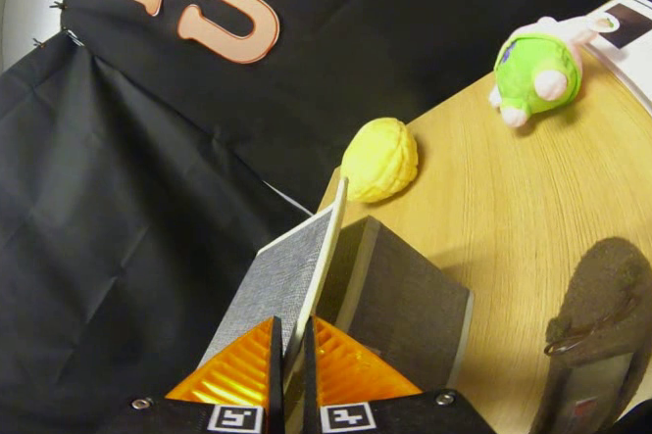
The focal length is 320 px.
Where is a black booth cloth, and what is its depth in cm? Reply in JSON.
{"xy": [69, 231], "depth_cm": 83.8}
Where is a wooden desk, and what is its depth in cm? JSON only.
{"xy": [540, 192], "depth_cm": 28.6}
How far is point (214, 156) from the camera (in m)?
1.142
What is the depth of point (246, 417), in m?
0.062
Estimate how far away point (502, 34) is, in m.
0.510
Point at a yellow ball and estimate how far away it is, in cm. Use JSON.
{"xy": [379, 159], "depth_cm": 51.6}
